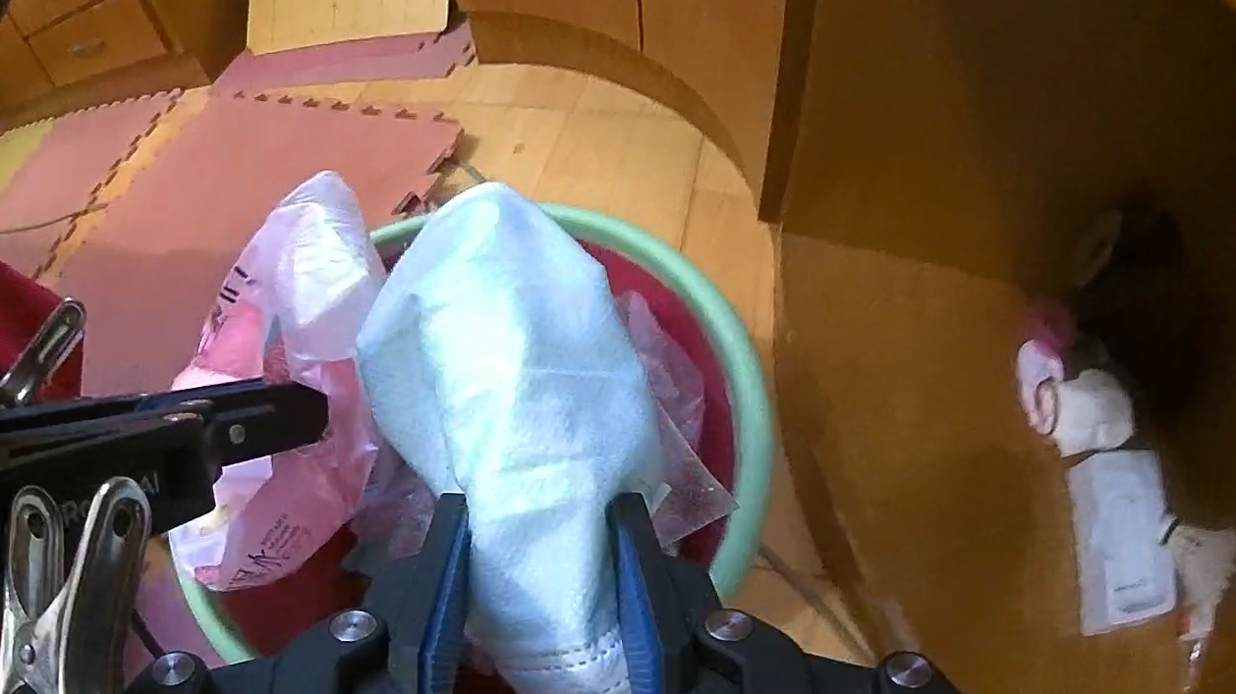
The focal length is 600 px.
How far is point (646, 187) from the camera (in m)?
0.625
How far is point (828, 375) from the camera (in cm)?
34.7
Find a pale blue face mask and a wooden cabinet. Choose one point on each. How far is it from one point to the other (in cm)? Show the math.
Pale blue face mask: at (516, 366), depth ≈ 13.1 cm
Wooden cabinet: at (987, 91), depth ≈ 24.7 cm
Offset across the image ≈ 30.3 cm
Depth offset = 24.7 − 13.1 = 11.6 cm
Total distance = √(offset across the image² + depth offset²) = √(30.3² + 11.6²) = 32.4 cm
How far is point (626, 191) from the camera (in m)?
0.626
